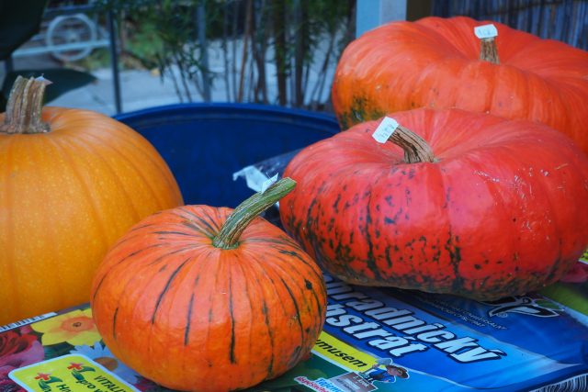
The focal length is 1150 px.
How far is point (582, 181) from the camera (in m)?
1.111
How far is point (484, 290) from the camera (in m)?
1.098
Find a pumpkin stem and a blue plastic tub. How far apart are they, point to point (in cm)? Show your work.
Pumpkin stem: at (250, 213), depth ≈ 99.4 cm
Blue plastic tub: at (223, 142), depth ≈ 157.2 cm
Gap across the image ≈ 10.6 cm
Depth gap = 157.2 − 99.4 = 57.8 cm
Distance = √(gap across the image² + depth gap²) = √(10.6² + 57.8²) = 58.8 cm
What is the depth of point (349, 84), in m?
1.377
